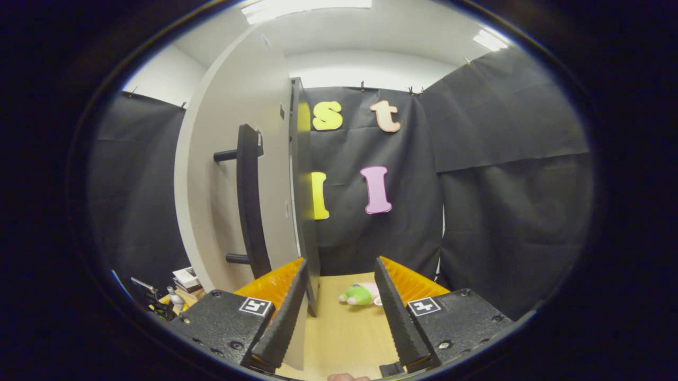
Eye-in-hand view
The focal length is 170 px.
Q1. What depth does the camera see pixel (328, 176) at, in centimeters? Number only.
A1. 96.9

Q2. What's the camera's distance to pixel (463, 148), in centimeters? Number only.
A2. 80.6

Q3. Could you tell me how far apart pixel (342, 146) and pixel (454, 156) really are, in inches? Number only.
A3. 28.3

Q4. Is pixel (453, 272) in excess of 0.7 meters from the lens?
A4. Yes

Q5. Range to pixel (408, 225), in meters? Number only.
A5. 0.980

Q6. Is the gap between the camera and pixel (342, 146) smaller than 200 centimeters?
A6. Yes

